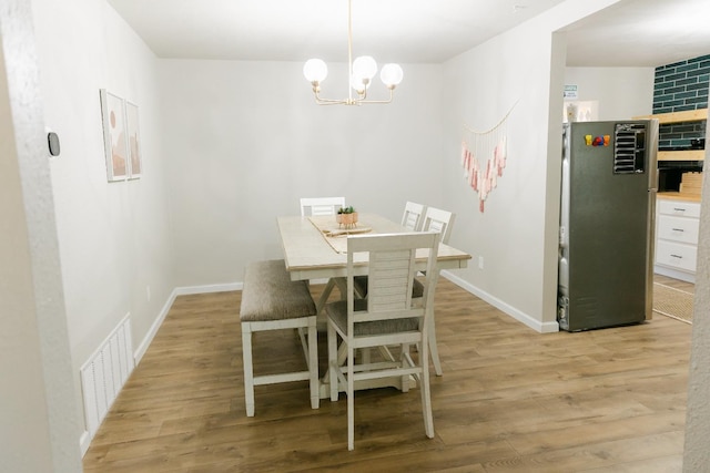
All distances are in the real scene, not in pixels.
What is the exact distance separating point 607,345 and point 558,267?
0.64 metres

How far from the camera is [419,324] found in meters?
2.36

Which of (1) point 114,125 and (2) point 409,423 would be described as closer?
(2) point 409,423

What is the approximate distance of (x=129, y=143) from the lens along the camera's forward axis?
10.6 feet

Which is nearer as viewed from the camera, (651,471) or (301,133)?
(651,471)

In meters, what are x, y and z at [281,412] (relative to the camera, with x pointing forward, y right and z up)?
(2.54, -0.39, -0.94)

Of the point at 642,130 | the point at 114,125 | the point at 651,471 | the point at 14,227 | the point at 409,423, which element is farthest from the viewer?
the point at 642,130

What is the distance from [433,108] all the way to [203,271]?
9.88 feet

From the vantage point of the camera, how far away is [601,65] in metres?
5.44

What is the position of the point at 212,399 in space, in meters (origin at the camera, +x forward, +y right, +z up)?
(2.70, -0.80, -0.92)

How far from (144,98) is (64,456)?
3657 mm

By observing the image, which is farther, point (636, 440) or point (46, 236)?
point (636, 440)

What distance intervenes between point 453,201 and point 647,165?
6.32ft

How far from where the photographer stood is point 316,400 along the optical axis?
2.58 metres

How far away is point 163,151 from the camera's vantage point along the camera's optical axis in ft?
15.0

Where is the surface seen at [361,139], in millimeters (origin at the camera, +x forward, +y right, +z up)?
(5094, 65, 1039)

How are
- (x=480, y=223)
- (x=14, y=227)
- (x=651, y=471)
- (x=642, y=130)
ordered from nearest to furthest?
(x=14, y=227) < (x=651, y=471) < (x=642, y=130) < (x=480, y=223)

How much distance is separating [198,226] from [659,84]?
5.45 meters

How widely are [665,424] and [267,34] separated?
3.66 meters

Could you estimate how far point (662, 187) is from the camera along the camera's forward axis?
5570mm

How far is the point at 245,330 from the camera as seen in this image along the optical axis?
244 cm

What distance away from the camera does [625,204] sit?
11.8 ft

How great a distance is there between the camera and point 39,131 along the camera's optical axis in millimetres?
784
